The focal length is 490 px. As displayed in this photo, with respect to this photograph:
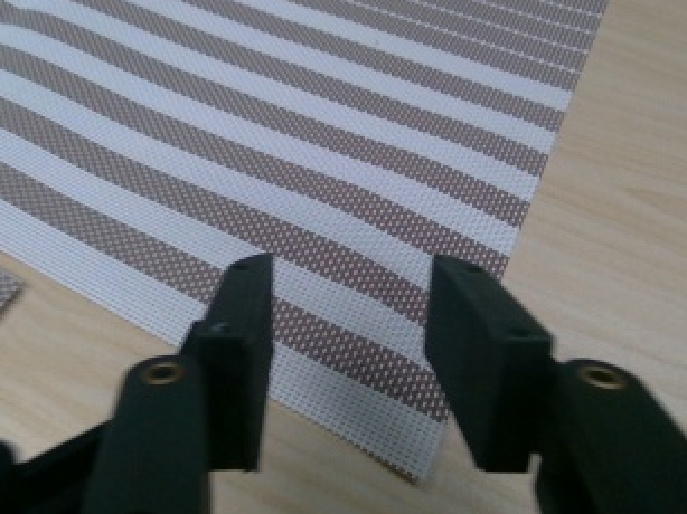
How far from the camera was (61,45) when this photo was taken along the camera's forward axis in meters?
0.194

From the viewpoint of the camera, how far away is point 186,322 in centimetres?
13.7

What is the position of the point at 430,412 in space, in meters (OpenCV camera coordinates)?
(0.023, 0.041, 0.130)

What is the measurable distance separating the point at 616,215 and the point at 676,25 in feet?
0.366

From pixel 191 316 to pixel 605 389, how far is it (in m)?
0.107

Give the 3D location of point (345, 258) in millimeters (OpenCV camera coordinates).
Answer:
(0, 0, 151)

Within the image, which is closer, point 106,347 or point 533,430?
point 533,430

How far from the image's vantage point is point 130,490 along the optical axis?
0.152 feet

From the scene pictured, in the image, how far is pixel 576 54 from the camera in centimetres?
20.5

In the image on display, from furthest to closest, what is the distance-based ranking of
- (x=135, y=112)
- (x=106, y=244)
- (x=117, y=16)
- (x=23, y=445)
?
(x=117, y=16) → (x=135, y=112) → (x=106, y=244) → (x=23, y=445)

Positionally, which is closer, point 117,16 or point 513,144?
point 513,144

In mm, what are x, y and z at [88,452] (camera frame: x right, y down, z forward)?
(-33, 26, 61)

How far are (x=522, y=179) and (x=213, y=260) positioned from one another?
0.350 feet

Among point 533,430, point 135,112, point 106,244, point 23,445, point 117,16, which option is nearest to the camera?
point 533,430

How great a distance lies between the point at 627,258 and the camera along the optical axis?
15.8 centimetres

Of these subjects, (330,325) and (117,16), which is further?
(117,16)

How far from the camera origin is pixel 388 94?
0.617 ft

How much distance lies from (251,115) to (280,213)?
0.046m

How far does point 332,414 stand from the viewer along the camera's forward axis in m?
0.128

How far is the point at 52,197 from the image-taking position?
0.156 m

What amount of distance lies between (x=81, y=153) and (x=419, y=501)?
0.155 m

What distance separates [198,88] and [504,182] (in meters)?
0.119

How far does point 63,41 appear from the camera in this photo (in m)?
0.195
